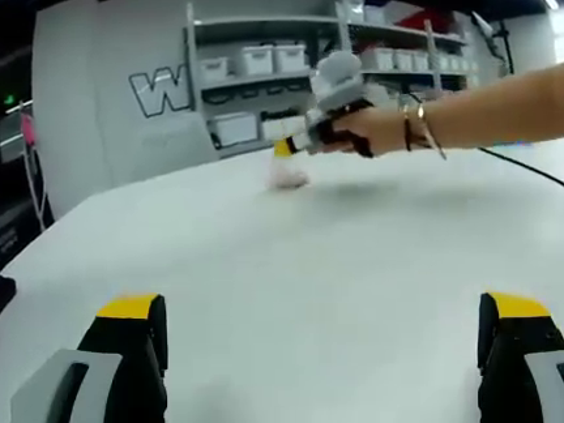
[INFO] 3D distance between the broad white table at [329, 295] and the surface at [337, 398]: 8.7 cm.
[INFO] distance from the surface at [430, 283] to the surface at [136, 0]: 329.6 cm.
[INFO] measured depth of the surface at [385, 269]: 20.3 cm.
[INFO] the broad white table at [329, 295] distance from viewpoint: 19.0 cm.
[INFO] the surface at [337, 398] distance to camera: 10.9 cm.
